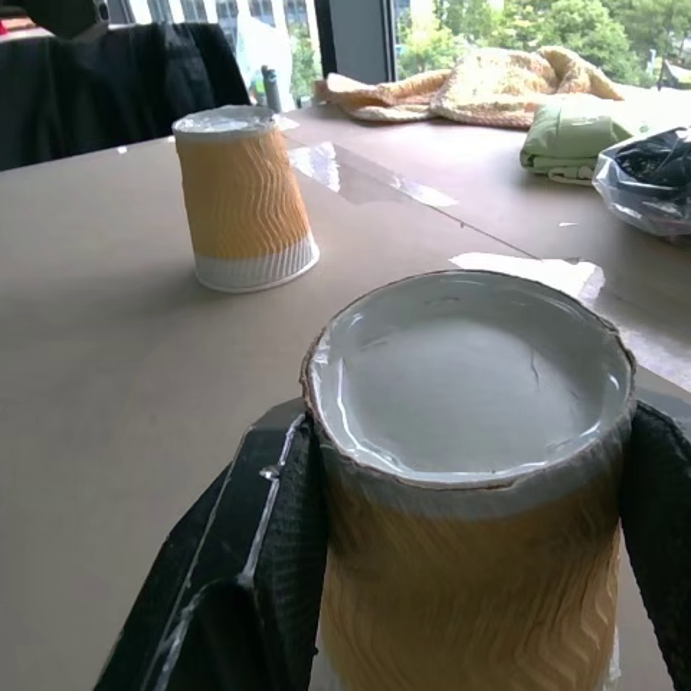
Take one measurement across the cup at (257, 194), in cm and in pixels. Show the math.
True size ~ 6.0 cm
Opposite edges: (186, 209), (297, 187)
Apparent size = sqrt((297 - 186)**2 + (209 - 187)**2) = 113 px
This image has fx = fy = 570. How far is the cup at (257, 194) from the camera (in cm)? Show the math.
Depth = focal length * true size / apparent size = 570 * 6.0 / 113 = 30.3 cm
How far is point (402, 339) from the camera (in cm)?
10.3
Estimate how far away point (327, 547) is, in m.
0.090
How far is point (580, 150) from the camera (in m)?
0.442
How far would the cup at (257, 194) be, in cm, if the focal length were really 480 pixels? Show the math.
Depth = focal length * true size / apparent size = 480 * 6.0 / 113 = 25.5 cm
